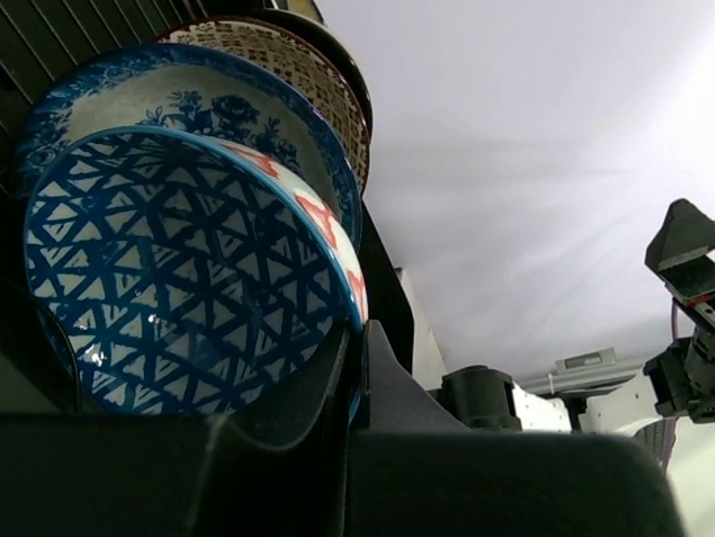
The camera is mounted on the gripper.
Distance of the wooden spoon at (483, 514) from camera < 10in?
I'd need a view that shows the wooden spoon, and this one doesn't.

How far into the scene is the spot at (428, 373), counting from the camera, in inches? A rough figure will do.
33in

Check whether the camera can see a red-patterned bowl.
Yes

